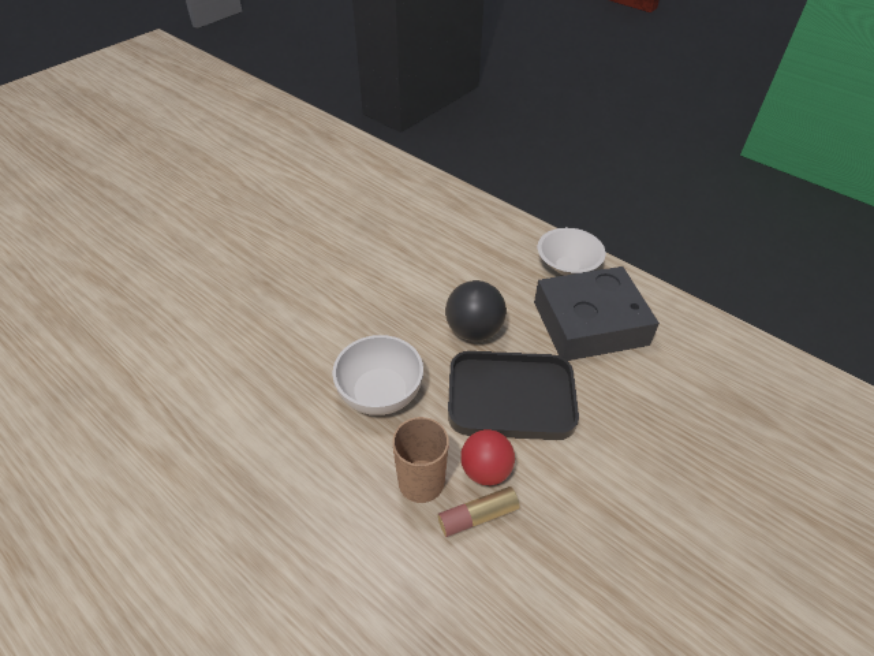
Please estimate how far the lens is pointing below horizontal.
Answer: 49 degrees.
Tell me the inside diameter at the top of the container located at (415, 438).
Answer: 0.04 m.
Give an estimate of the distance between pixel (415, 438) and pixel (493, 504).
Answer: 0.09 m.
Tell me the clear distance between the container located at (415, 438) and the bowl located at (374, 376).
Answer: 0.04 m.
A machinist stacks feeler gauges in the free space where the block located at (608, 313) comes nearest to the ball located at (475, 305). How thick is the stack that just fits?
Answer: 0.05 m.
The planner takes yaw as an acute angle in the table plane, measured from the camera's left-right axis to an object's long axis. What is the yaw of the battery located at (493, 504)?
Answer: 22 degrees.
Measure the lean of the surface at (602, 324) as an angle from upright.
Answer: 90 degrees.
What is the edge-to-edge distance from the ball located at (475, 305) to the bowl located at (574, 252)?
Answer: 0.09 m.
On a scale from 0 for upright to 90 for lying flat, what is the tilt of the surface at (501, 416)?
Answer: 90 degrees.
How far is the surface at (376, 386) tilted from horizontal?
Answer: 0 degrees.
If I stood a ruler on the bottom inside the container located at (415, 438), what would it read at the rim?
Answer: 0.07 m.
